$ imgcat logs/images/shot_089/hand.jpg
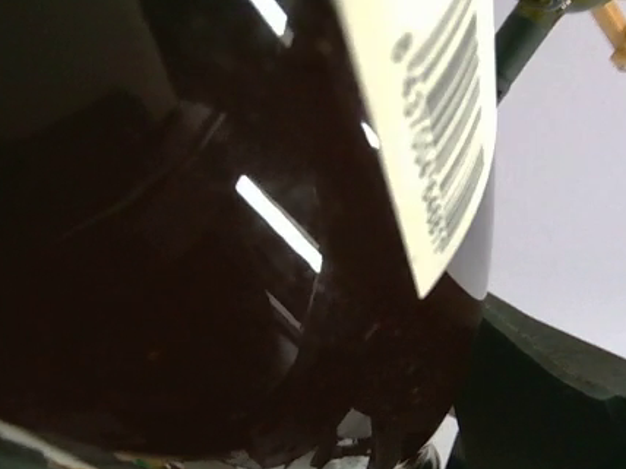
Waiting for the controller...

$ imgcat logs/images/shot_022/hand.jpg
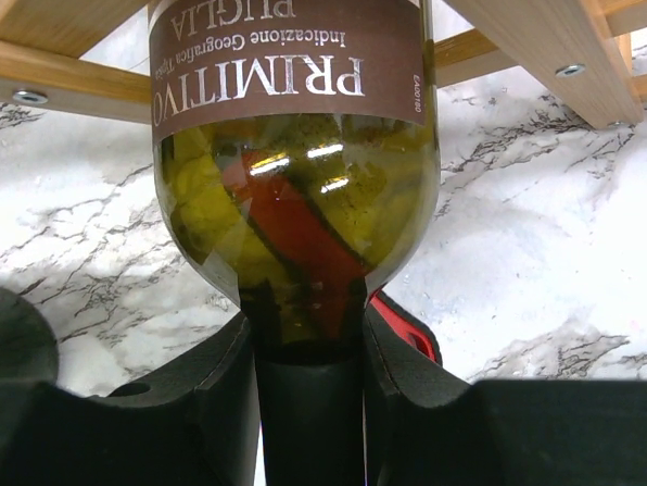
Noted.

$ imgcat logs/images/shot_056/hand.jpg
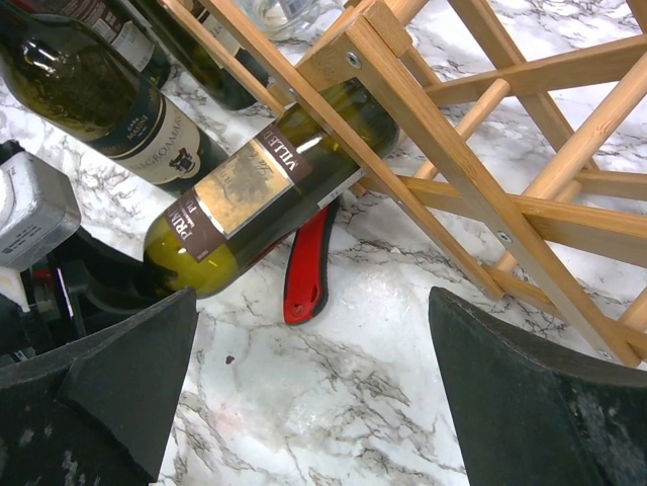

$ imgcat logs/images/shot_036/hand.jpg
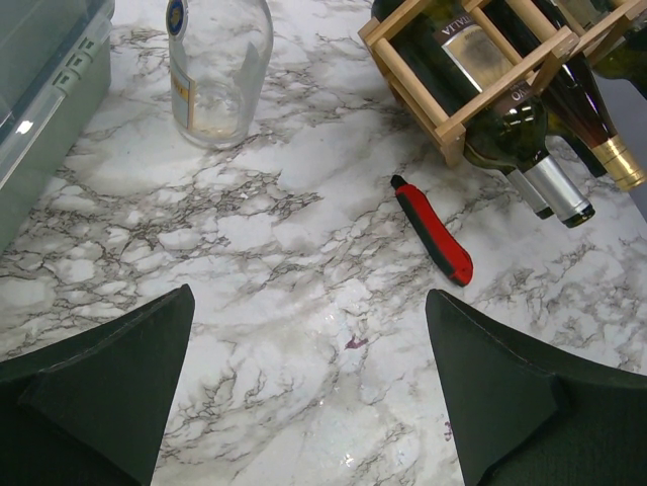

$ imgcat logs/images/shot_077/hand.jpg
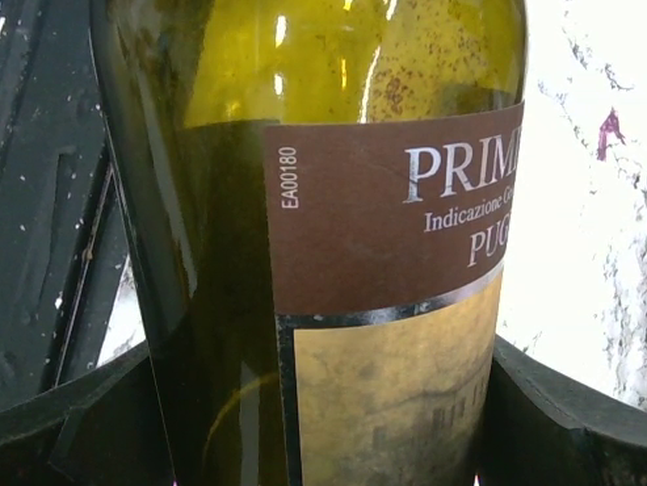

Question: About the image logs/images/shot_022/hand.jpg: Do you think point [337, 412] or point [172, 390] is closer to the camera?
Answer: point [172, 390]

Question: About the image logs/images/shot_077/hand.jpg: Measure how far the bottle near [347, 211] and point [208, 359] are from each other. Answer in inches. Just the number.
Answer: 1.4

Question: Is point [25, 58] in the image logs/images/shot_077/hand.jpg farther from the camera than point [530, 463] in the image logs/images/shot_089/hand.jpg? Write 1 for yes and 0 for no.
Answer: 1

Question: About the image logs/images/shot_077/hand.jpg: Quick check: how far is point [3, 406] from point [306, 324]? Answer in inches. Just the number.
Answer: 8.5

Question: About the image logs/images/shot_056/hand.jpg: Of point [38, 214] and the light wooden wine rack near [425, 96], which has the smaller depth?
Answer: light wooden wine rack near [425, 96]

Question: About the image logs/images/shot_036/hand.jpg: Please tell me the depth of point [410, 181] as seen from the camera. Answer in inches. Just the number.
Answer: 20.5

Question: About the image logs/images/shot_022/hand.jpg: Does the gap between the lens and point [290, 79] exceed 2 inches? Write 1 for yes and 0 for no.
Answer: 1

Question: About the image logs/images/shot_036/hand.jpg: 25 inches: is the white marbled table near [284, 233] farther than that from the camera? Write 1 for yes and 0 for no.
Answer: 0

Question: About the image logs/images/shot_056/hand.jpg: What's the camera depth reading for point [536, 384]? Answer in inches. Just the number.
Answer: 2.8

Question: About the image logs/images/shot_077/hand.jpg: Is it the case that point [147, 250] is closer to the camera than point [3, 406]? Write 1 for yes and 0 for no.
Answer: 1

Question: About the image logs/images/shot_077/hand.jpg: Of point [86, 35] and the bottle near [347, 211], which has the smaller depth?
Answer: bottle near [347, 211]

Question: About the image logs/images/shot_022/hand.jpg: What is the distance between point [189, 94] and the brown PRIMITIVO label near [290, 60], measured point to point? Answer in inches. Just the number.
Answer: 0.9

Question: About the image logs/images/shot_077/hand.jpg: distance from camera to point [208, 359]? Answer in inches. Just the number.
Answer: 3.2

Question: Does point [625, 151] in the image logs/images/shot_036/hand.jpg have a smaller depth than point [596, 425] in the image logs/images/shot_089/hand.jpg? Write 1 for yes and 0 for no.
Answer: 0

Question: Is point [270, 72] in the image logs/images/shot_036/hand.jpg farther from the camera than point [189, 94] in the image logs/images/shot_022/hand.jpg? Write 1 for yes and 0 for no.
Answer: 1

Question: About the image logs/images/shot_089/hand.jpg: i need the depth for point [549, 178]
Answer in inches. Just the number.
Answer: 25.5

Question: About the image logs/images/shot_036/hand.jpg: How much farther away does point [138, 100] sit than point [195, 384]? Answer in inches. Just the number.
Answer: 3.2

